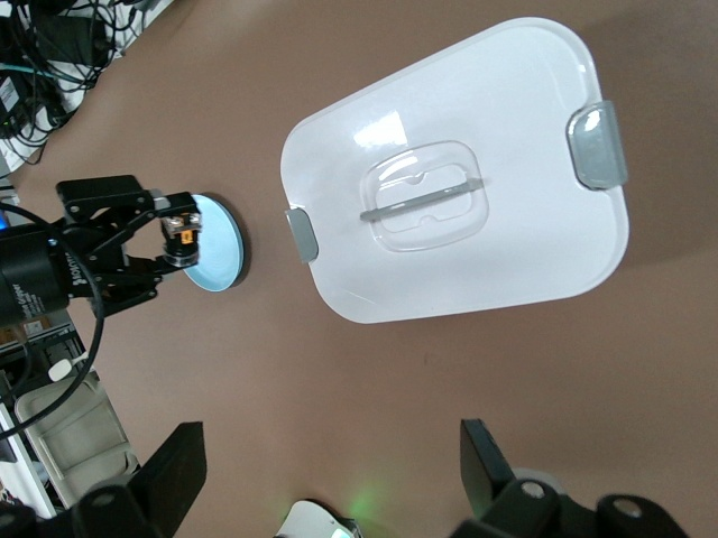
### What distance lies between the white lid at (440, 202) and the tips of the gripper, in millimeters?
299 mm from the fingertips.

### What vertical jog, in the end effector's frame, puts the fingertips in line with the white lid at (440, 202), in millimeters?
Move 96 mm up.

